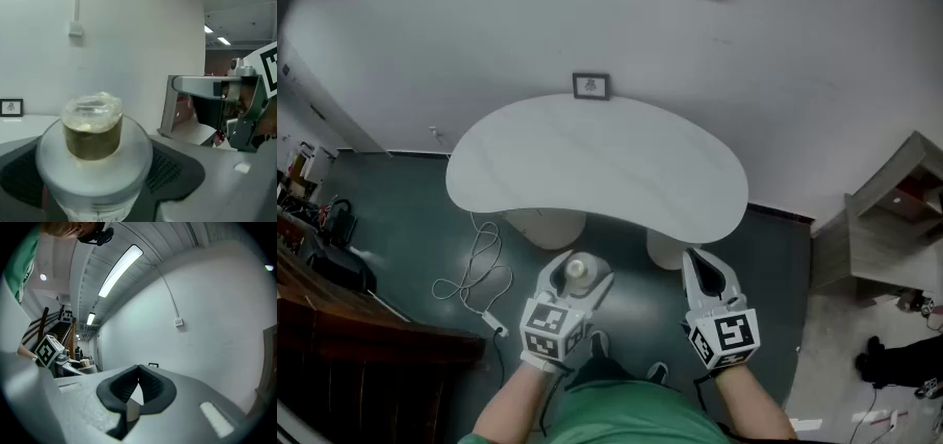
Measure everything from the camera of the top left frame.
Q: Estimate the camera's range to the bottle at (x=92, y=156). Reply in plain English.
A: Seen from the camera, the bottle at (x=92, y=156) lies at a depth of 82 millimetres.
Q: Nearer to camera: the spot at (x=24, y=19), or the spot at (x=203, y=87)? Reply in plain English.
A: Comparing the spot at (x=24, y=19) and the spot at (x=203, y=87), the smaller distance from the camera belongs to the spot at (x=203, y=87).
Q: So how far away from us is the spot at (x=38, y=20) in this picture? Reply in plain English.
A: The z-distance from the camera to the spot at (x=38, y=20) is 452 millimetres.
Q: distance camera the spot at (x=134, y=35)
Reply in plain English.
A: Relative to the camera, the spot at (x=134, y=35) sits at a depth of 948 millimetres.
